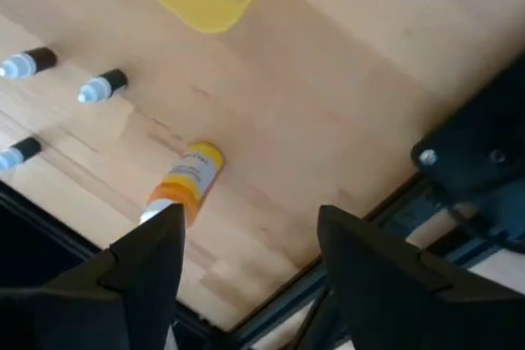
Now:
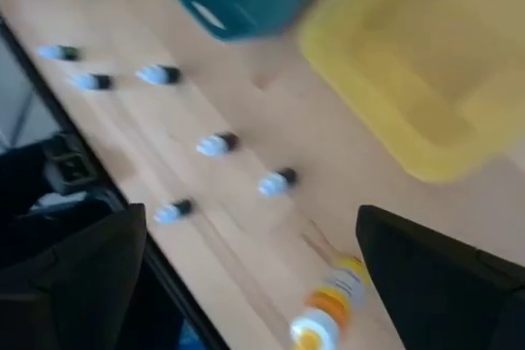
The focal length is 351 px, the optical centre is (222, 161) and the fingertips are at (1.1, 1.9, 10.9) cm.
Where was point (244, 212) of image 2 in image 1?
[88, 131]
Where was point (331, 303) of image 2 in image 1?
[174, 189]
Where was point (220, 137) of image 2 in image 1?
[26, 54]
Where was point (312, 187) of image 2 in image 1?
[145, 84]
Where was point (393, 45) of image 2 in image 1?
out of view
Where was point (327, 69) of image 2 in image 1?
out of view
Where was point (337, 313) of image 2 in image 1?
[182, 197]
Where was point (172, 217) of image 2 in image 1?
[15, 160]
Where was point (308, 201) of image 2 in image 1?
[145, 100]
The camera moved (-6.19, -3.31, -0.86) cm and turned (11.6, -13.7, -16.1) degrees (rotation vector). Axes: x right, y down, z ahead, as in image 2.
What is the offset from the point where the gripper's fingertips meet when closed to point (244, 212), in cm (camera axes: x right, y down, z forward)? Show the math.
Same point in image 1: (88, 131)
Lens distortion: small
With the camera's turn undone = (88, 131) rotated by (-11.6, 13.7, 16.1) degrees = (180, 179)
Disparity in x = 180 - 244 = -64 px
Pixels from centre = 180 - 222 = -42 px
Depth = (focal length * move right - pixels from centre * move ahead) / disparity = (351 * (-6.19) - (-42) * (-0.86)) / (-64) = (-2172.69 - 36.12) / (-64) = -2208.81 / (-64) = 34.5 cm
Right of the camera = (x - centre x) * depth / focal length = (244 - 222) * 34.5 / 351 = 2.2 cm
Down from the camera = (y - centre y) * depth / focal length = (212 - 161) * 34.5 / 351 = 5.0 cm
Offset = (right, down, depth) - fingertips = (2.2, 5.0, 34.5) - (1.1, 1.9, 10.9) = (1.1, 3.1, 23.6) cm
Is that point where the fingertips would close? no
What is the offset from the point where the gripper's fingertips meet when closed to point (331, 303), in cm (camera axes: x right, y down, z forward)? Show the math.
Same point in image 1: (174, 189)
Lens distortion: small
With the camera's turn undone = (174, 189) rotated by (-11.6, 13.7, 16.1) degrees = (241, 259)
Disparity in x = 241 - 331 = -90 px
Pixels from centre = 241 - 222 = 19 px
Depth = (focal length * move right - pixels from centre * move ahead) / disparity = (351 * (-6.19) - 19 * (-0.86)) / (-90) = (-2172.69 - (-16.34)) / (-90) = -2156.35 / (-90) = 24.0 cm
Right of the camera = (x - centre x) * depth / focal length = (331 - 222) * 24.0 / 351 = 7.5 cm
Down from the camera = (y - centre y) * depth / focal length = (303 - 161) * 24.0 / 351 = 9.7 cm
Offset = (right, down, depth) - fingertips = (7.5, 9.7, 24.0) - (1.1, 1.9, 10.9) = (6.4, 7.8, 13.1) cm
Is that point where the fingertips would close? no
